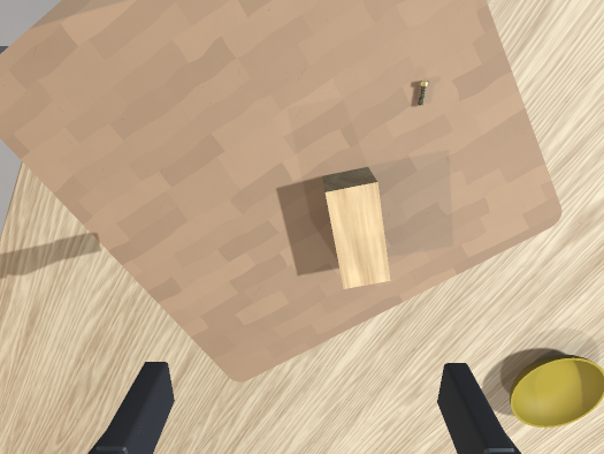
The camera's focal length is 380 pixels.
In the depth comparison of the bowl near (557,391) and pixel (197,179), the closer one is pixel (197,179).
Of pixel (343,350) and pixel (333,16), the one sitting further away is pixel (343,350).
The bolt near (422,91) has a depth from the camera of 32.8 cm.
Measured in 3D, the distance from the bowl near (557,391) to pixel (197,179) is 49.9 cm.
Depth comparison of pixel (571,250) and the block near (357,227): the farther is pixel (571,250).
